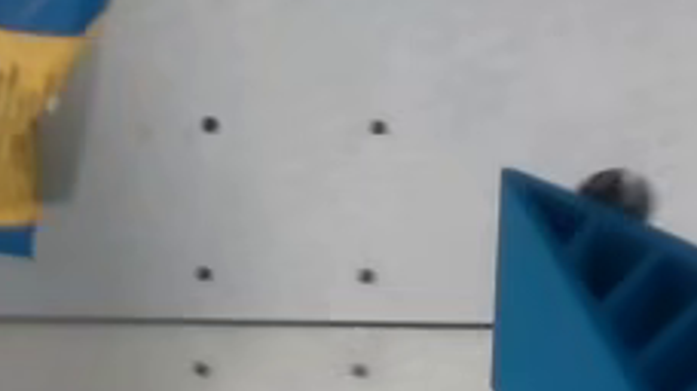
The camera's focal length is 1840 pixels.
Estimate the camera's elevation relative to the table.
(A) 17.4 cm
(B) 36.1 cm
B
